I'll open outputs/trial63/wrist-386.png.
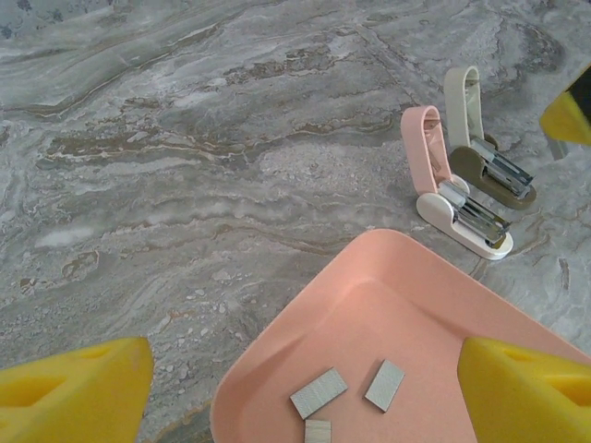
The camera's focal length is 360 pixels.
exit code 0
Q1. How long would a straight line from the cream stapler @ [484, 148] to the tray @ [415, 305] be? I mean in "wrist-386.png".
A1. I get 136 millimetres.

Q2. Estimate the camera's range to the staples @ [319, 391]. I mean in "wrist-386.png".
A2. Around 177 millimetres.

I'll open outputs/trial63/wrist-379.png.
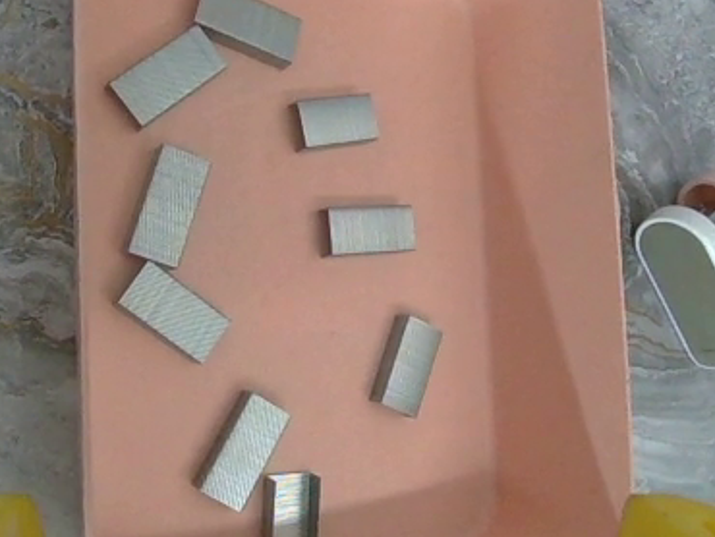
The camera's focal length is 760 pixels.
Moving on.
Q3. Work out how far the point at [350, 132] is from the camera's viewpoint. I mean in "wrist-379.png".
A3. Somewhere near 200 millimetres.

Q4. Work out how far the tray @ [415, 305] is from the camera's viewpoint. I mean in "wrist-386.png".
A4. 212 millimetres, roughly.

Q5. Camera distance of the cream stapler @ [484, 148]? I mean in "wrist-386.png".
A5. Roughly 267 millimetres.

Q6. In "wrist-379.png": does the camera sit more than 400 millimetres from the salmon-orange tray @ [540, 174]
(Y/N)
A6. N.

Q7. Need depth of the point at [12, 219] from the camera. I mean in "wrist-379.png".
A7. Looks like 163 millimetres.

